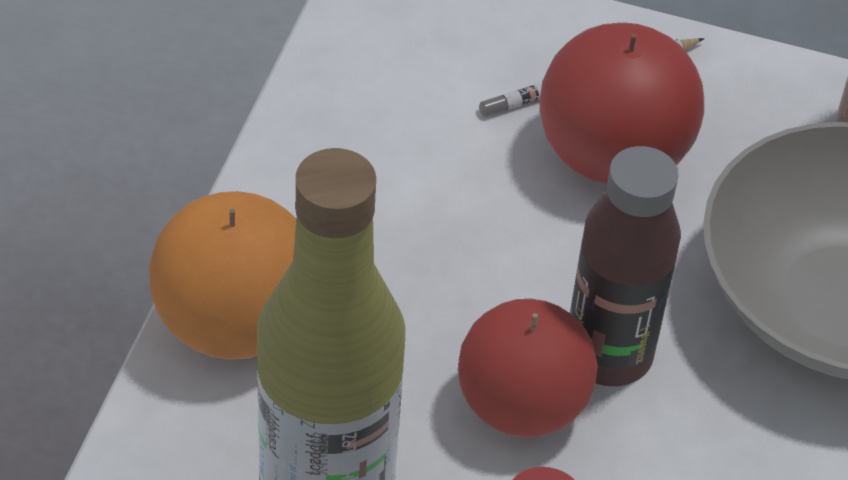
how about the spot at (228, 283), is it farther than 40 cm from the camera
=> yes
Tell me the distance between the bottle at (628, 264) and the spot at (574, 404).
=> 7.0 cm
Tell me: the spot at (65, 109) or the bottle at (628, 264), which is nearer the camera?
=> the bottle at (628, 264)
